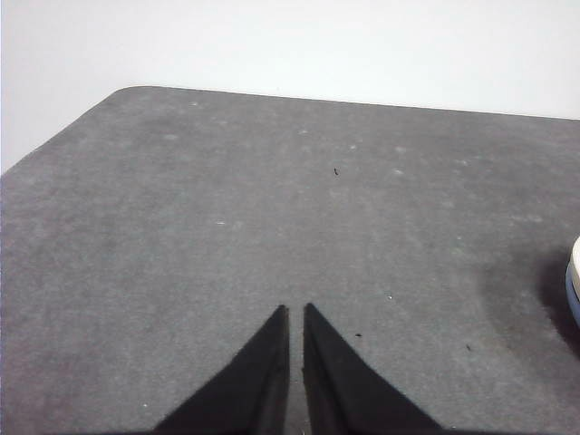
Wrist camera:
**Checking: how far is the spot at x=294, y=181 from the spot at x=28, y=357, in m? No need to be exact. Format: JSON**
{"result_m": 0.29}

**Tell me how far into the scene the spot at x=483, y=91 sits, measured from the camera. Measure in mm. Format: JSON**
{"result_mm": 707}

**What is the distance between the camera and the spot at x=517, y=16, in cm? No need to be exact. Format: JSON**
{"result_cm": 64}

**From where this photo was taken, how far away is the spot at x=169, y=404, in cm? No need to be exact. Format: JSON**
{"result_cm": 22}

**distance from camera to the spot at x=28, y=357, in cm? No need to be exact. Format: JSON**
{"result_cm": 24}

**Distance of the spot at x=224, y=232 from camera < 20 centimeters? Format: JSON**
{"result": false}

